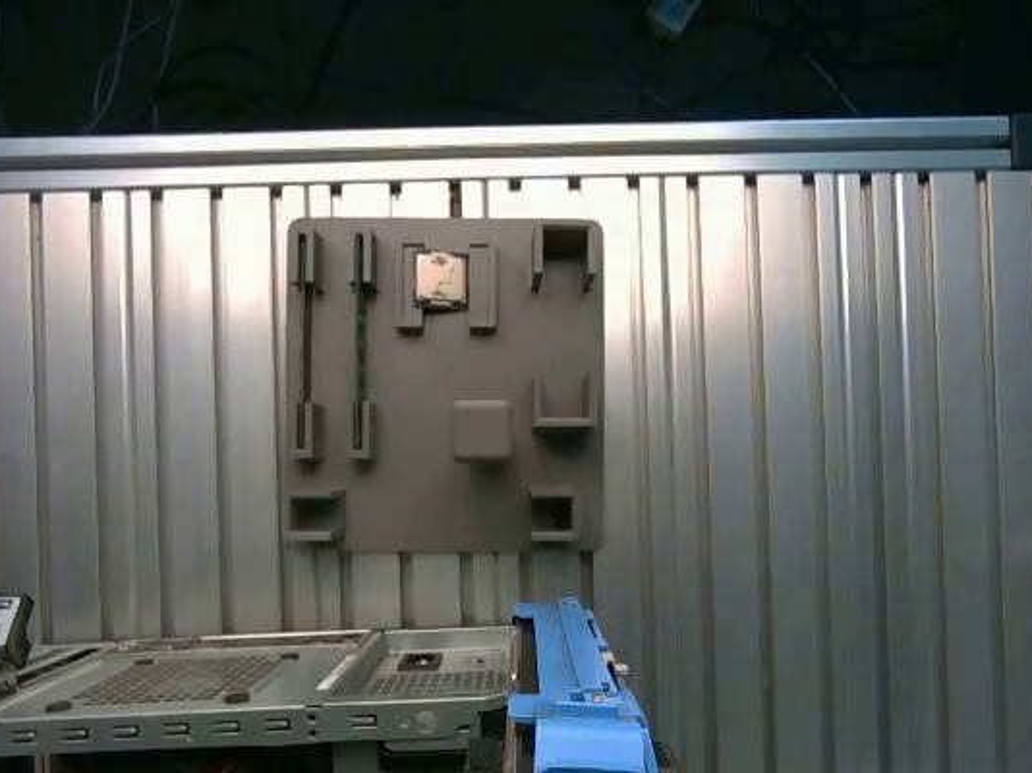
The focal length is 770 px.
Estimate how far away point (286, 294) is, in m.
0.494
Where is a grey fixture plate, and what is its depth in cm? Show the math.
Position in the image: (426, 416)
Endpoints: (443, 221), (443, 551)
Size in the image = 551 - 221 = 330 px
True size ≈ 21.6 cm
Depth = focal length · true size / size in the image = 770 · 21.6 / 330 = 50.4 cm
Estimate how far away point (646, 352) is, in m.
0.511
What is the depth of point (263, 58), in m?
1.329
